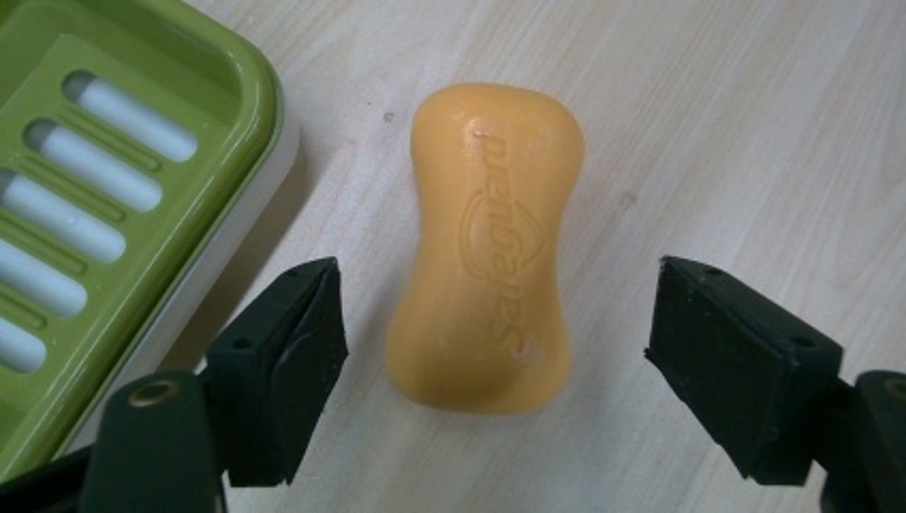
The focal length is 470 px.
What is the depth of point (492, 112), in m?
0.126
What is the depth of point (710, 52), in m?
0.168
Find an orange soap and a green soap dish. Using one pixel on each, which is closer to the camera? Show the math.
Orange soap: at (477, 338), depth ≈ 11.6 cm
Green soap dish: at (148, 133), depth ≈ 13.6 cm
Compare the depths: 11.6 < 13.6
Closer: orange soap
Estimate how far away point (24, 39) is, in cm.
12.9
